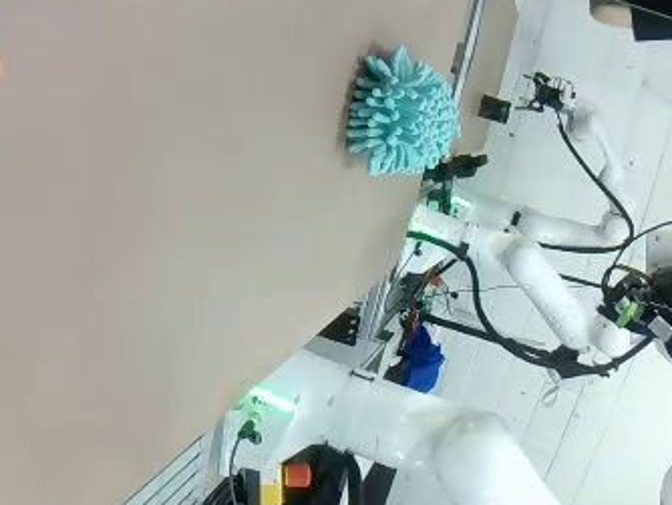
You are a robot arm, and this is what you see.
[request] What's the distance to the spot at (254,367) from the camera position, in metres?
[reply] Around 0.559 m.
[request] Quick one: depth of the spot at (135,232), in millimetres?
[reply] Around 330 mm.
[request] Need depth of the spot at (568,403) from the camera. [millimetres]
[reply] Around 2916 mm.
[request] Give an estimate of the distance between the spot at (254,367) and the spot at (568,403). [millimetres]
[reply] Around 2631 mm.
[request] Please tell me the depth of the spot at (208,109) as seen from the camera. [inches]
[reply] Around 14.3 in.
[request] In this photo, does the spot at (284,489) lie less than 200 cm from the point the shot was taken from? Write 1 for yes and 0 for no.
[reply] 1
